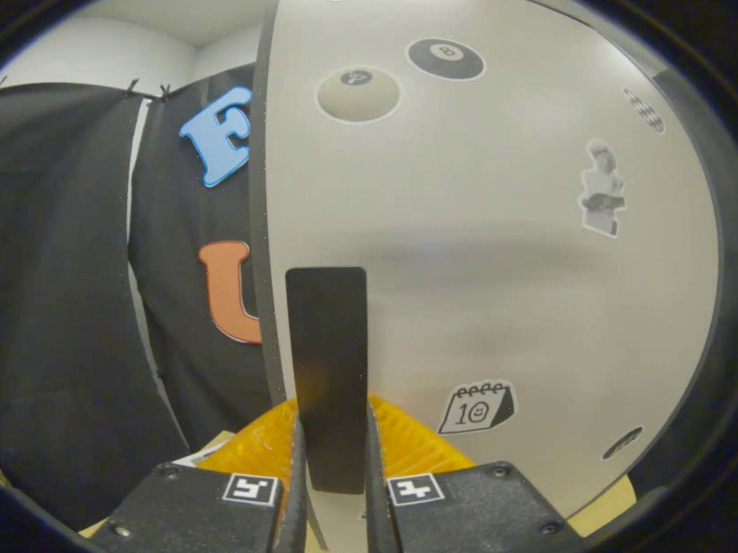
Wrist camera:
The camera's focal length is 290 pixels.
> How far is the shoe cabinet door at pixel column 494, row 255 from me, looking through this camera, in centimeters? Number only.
14.2
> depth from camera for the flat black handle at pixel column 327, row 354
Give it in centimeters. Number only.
11.3
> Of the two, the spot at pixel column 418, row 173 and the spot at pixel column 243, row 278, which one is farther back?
spot at pixel column 243, row 278
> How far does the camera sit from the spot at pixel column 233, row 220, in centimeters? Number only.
83.0
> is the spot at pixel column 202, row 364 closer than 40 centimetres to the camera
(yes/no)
No
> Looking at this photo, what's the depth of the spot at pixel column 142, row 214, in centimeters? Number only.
81.3
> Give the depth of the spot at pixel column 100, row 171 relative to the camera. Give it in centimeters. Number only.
64.5
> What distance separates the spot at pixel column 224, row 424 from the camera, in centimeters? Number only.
82.2
